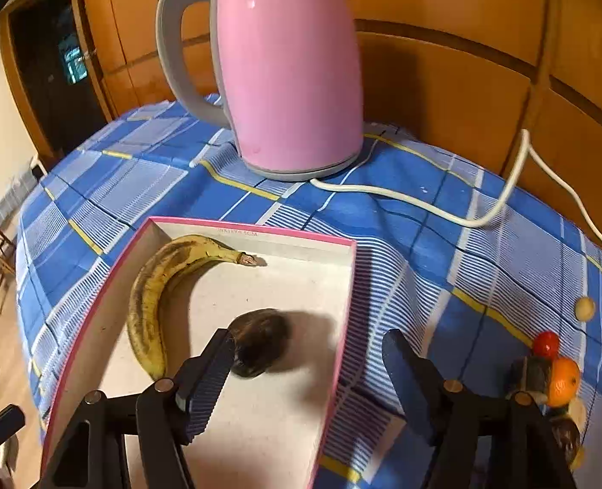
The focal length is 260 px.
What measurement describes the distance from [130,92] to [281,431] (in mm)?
1133

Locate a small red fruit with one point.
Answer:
(546, 342)

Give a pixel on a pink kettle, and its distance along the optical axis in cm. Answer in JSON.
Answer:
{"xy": [288, 70], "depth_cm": 17.9}

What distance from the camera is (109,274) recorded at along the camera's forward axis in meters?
0.171

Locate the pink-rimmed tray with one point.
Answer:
[344, 305]

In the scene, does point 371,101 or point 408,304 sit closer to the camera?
point 408,304

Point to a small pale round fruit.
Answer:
[585,307]

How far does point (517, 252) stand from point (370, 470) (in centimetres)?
22.5

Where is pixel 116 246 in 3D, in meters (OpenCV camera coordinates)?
(-0.202, -0.001, 0.238)

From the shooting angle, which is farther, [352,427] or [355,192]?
[355,192]

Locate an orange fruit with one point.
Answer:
(564, 380)

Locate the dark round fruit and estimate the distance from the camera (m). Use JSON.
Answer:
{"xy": [260, 341], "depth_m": 0.136}

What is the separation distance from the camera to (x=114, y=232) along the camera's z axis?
0.836ft

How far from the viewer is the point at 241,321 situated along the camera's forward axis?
14.5 centimetres

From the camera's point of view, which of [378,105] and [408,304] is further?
[378,105]

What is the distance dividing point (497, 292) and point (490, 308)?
1.7cm

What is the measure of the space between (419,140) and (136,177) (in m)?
0.412

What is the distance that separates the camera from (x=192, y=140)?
1.189ft

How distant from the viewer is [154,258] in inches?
7.10

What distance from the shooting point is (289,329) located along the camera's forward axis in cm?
16.3

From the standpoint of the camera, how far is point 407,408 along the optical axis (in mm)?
73

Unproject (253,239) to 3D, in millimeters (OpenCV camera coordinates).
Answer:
(-35, -4, 194)

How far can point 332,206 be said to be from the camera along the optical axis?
0.234 metres
